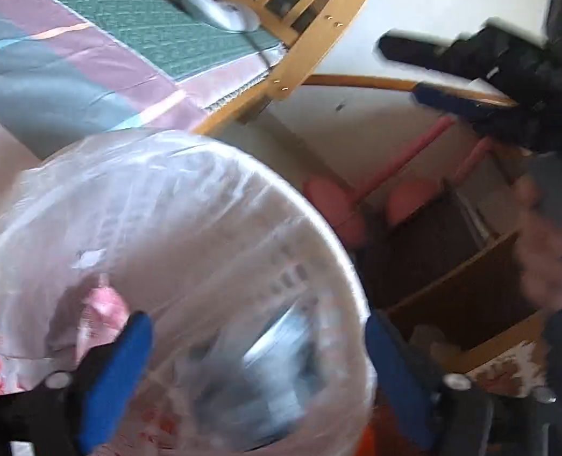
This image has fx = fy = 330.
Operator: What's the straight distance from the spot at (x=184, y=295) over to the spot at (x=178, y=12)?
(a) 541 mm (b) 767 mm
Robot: (b) 767 mm
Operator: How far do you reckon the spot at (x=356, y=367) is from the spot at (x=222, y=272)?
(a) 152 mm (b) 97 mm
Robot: (a) 152 mm
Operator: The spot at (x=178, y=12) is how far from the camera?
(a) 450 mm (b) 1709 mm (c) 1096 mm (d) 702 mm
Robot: (d) 702 mm
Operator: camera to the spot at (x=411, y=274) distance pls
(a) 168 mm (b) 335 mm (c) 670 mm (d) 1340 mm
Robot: (d) 1340 mm
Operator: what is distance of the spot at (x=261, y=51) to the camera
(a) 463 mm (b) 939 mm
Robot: (b) 939 mm
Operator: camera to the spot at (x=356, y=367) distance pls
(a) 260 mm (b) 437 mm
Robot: (a) 260 mm
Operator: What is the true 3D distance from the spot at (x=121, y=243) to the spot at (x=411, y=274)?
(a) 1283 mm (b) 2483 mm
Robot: (a) 1283 mm
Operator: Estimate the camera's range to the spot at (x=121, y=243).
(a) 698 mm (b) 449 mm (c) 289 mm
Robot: (c) 289 mm
